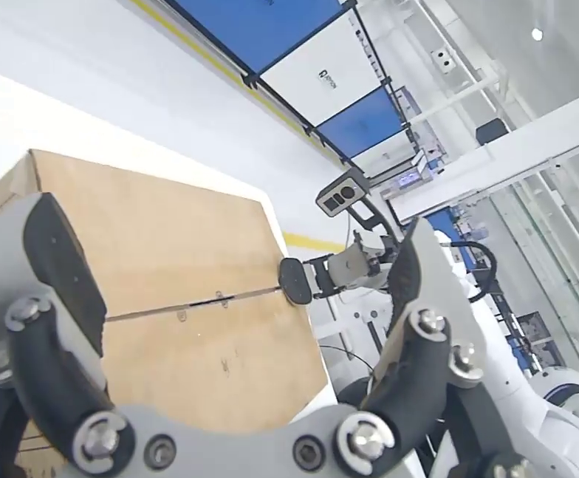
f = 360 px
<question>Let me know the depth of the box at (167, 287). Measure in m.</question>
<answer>roughly 0.25 m</answer>
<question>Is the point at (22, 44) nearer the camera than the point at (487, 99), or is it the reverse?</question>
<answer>the point at (22, 44)</answer>
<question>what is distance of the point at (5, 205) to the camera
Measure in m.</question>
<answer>roughly 0.21 m</answer>
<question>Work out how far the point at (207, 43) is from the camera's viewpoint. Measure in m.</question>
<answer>roughly 2.71 m</answer>
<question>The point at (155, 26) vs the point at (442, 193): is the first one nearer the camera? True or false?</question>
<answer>true</answer>
